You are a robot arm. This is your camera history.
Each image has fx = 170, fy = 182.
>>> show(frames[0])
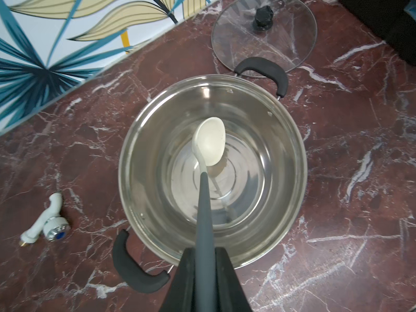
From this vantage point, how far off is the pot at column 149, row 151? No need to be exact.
Somewhere near 299 millimetres.
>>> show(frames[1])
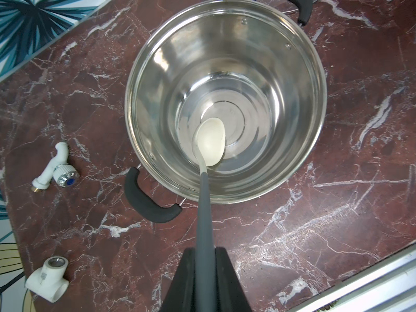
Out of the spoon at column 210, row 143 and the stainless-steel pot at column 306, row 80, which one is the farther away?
It would be the spoon.
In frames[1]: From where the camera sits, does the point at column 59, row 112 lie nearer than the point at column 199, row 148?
No
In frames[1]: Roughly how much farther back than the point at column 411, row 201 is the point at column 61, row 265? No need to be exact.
Just about 47 millimetres.
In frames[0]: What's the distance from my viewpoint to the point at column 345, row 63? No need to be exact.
Maybe 386 millimetres.
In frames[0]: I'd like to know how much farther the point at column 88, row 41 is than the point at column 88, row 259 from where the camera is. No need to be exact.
Something like 85 millimetres.
